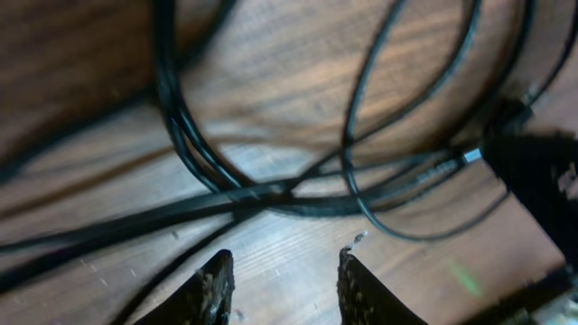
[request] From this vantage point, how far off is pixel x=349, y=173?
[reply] 6.2 inches.
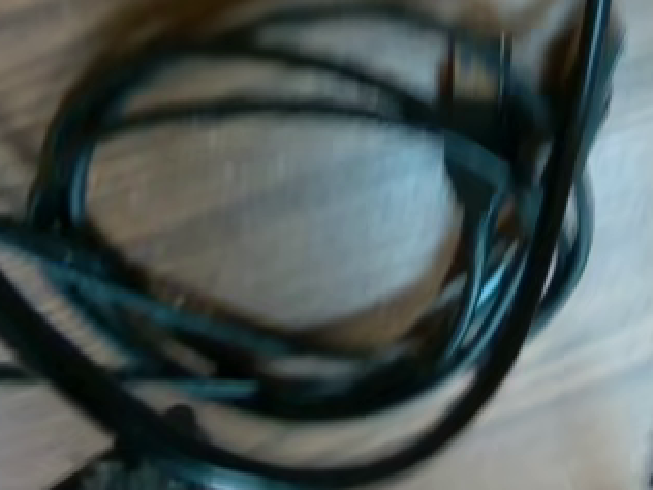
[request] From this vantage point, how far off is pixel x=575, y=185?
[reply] 6.3 inches.
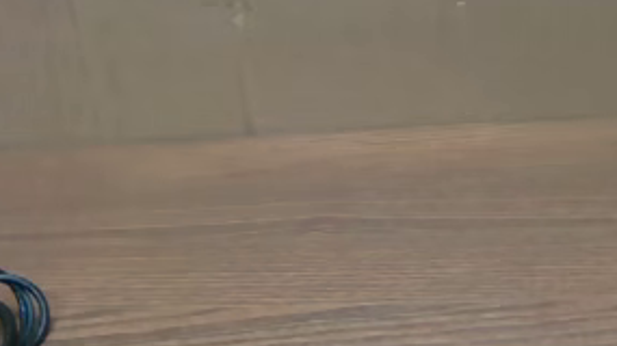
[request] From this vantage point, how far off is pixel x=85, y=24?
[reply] 25.0 inches.
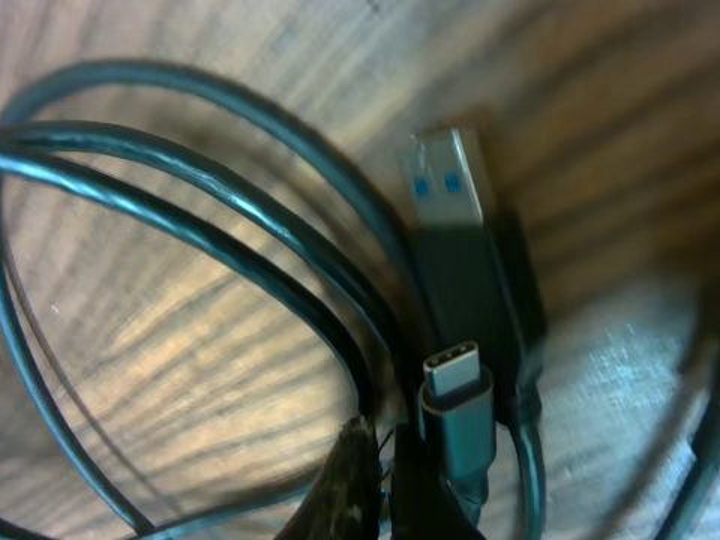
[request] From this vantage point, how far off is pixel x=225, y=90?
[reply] 3.2 inches.
